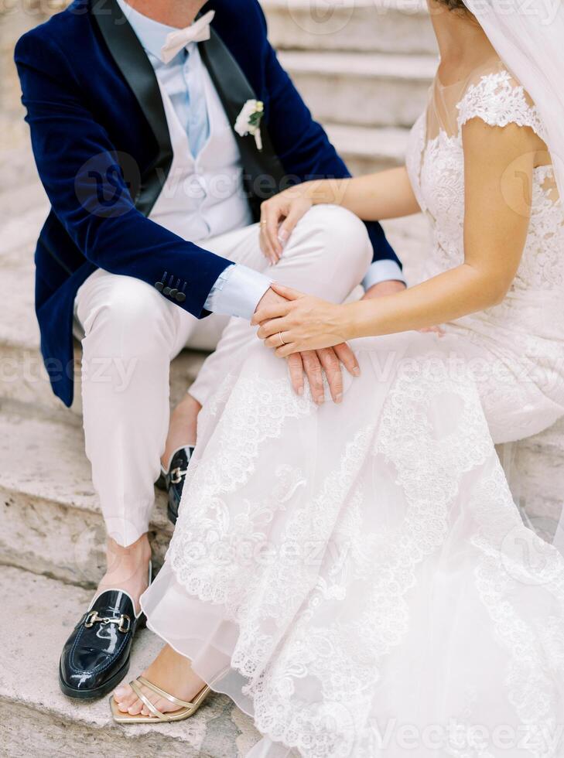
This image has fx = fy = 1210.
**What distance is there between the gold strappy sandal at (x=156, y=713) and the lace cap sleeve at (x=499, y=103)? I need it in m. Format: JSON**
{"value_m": 0.91}

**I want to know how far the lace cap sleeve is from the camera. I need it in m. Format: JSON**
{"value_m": 1.52}

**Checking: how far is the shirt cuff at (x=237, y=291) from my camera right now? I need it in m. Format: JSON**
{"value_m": 1.67}

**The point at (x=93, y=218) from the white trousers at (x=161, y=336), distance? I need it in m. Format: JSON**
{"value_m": 0.20}

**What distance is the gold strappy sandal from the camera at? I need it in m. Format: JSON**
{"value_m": 1.61}

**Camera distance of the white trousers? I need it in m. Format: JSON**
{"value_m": 1.71}

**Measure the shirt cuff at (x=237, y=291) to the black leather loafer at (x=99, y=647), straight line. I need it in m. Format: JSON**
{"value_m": 0.53}

